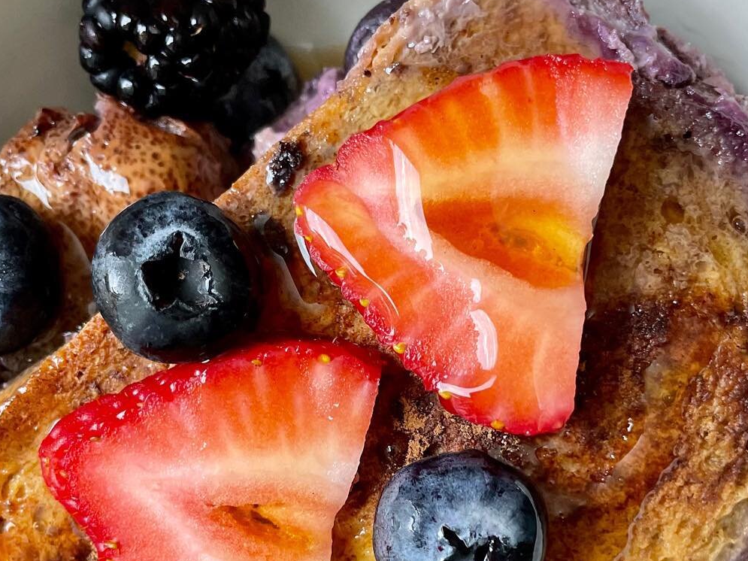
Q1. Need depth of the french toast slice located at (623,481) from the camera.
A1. That's 0.159 metres.

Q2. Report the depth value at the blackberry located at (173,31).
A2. Approximately 0.171 metres.

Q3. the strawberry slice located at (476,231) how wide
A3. Somewhere near 0.027 metres.

